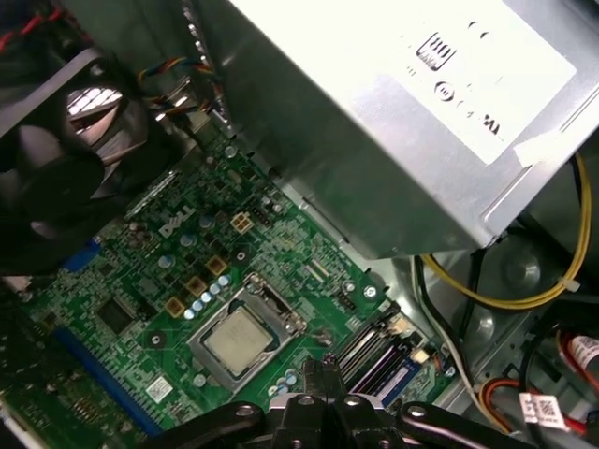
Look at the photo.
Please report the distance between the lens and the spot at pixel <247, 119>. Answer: Somewhere near 211 mm.
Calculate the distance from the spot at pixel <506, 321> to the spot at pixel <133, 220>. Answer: Around 265 mm.
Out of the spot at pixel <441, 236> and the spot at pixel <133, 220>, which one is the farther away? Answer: The farther one is the spot at pixel <133, 220>.
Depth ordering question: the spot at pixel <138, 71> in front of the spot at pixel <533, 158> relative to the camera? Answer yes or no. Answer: No
